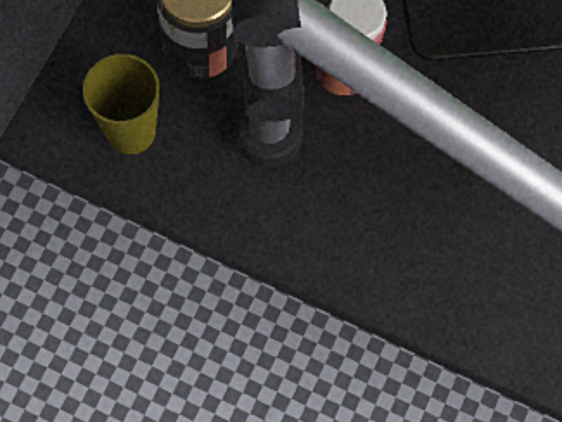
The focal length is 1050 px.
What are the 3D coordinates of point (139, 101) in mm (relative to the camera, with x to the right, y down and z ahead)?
(-158, -122, 1171)

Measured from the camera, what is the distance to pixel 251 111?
41.19 inches

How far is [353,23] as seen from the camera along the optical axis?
108.7cm

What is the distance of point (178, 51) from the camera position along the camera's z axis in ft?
3.782

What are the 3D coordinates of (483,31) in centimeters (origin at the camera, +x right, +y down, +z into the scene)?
(23.5, -20.8, 123.8)

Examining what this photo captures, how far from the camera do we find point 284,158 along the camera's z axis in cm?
116.3

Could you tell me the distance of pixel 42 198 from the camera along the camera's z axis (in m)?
2.108

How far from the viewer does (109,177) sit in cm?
117.0

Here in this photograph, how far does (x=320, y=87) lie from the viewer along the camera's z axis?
121.7 centimetres

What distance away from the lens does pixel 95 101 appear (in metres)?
1.122

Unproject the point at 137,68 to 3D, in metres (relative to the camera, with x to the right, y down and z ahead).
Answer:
(-0.151, -0.150, 1.108)

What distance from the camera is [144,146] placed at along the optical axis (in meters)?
1.168
